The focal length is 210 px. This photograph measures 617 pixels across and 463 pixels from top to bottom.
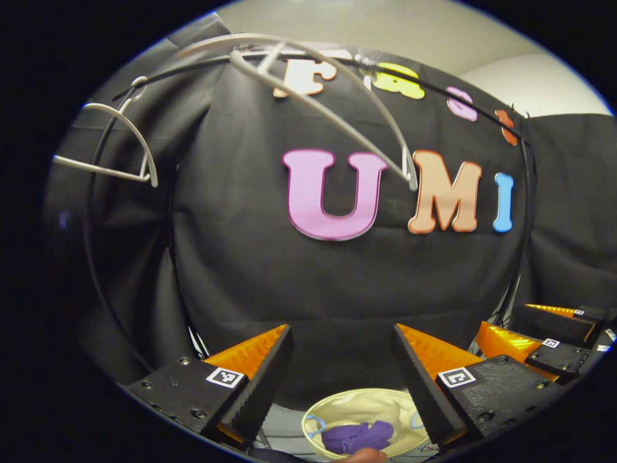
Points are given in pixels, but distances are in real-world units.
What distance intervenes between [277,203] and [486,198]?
2.411ft

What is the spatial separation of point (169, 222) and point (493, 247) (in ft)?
3.798

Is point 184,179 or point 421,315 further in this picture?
point 421,315

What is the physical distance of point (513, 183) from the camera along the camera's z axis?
524 mm

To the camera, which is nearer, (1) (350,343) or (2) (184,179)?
(2) (184,179)

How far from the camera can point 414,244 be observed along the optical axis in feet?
1.896

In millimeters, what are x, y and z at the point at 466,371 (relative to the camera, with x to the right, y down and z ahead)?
(72, 79, 54)

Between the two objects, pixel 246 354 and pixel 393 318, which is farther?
pixel 393 318

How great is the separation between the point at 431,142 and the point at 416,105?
169 millimetres

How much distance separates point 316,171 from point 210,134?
35.9 centimetres

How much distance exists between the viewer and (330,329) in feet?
1.960

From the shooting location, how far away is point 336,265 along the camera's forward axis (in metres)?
0.584

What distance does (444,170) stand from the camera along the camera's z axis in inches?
20.44

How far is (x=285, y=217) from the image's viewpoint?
0.557 meters

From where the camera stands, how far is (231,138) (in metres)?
0.523

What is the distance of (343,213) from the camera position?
1.868ft

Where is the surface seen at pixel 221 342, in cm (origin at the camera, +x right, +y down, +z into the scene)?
(-29.7, 39.2, 52.8)
